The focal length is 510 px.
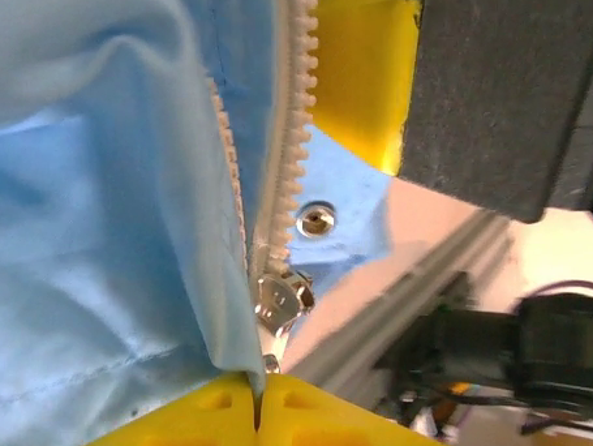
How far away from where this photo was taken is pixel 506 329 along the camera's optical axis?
1.391ft

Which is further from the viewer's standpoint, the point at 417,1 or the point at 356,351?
the point at 356,351

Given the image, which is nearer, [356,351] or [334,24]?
[334,24]

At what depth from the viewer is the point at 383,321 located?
40.4 cm

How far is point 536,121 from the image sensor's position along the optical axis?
0.320ft

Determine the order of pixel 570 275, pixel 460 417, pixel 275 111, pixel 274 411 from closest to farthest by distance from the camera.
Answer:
pixel 274 411
pixel 275 111
pixel 460 417
pixel 570 275

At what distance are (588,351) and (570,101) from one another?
343mm

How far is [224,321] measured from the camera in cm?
9.5

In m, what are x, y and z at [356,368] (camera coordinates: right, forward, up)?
(0.041, 0.369, -0.102)

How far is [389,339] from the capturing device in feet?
1.347

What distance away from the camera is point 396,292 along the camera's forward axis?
42.5cm

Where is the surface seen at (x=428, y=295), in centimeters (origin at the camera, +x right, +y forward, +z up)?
(11.8, 47.8, -6.5)

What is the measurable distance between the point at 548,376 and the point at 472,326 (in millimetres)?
68

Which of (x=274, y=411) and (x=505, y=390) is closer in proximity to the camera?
(x=274, y=411)

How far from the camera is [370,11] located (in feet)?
0.297

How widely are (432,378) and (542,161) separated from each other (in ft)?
1.245

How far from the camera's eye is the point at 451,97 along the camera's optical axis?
0.312 ft

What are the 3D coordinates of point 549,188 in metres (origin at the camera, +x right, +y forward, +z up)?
(0.050, 0.106, 0.007)

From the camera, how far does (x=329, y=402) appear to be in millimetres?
81

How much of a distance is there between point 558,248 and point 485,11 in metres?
0.697

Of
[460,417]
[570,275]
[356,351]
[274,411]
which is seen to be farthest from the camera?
[570,275]

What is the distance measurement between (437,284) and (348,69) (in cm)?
42.8

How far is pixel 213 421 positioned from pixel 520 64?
0.078 m
